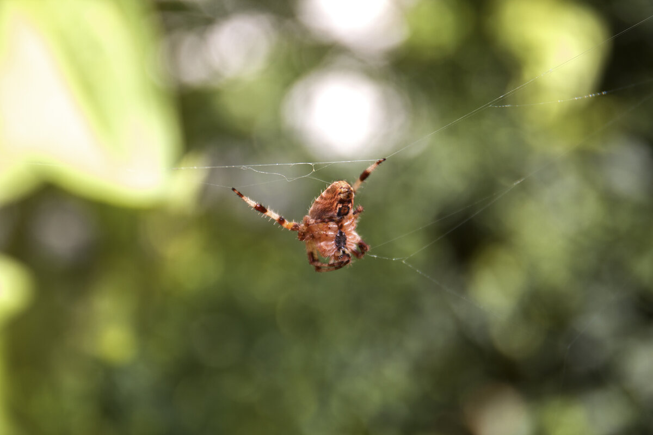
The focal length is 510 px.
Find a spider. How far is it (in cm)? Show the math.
Location: (327, 223)
Opposite edges: (254, 209), (358, 218)
Size in the image = √((358 - 254)² + (218 - 209)²) = 104 px
Real size ≈ 1.6 cm
Distance from the camera = focal length × real size / size in the image = 510 × 1.6 / 104 = 7.8 cm
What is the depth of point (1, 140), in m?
0.057
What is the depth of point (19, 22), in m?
0.058
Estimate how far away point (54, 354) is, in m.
0.108
